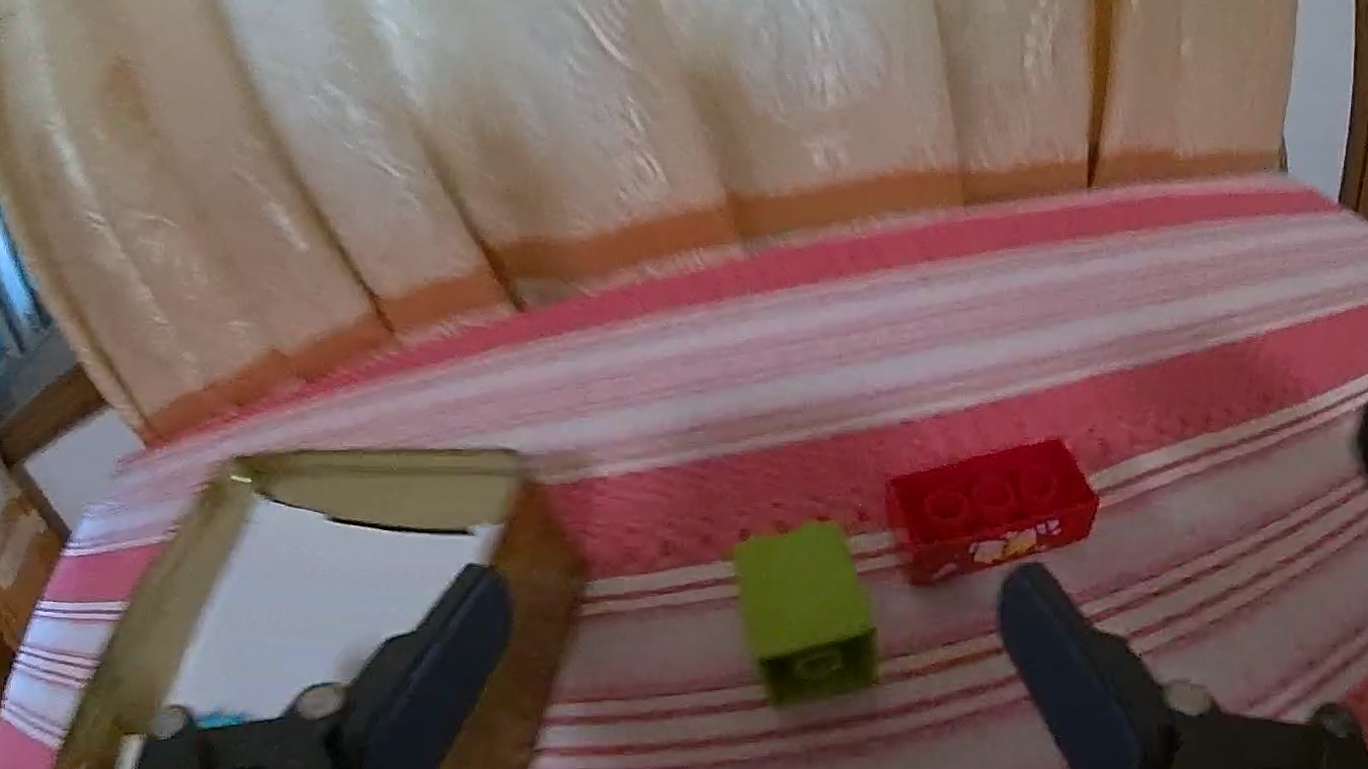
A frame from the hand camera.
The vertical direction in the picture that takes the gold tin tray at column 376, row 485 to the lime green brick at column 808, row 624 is down.
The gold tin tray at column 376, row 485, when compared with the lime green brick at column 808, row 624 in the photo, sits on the left.
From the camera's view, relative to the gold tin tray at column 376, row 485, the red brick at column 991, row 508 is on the right.
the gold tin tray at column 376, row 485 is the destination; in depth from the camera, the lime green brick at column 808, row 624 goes farther
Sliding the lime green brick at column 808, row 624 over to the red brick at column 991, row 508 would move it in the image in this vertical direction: up.
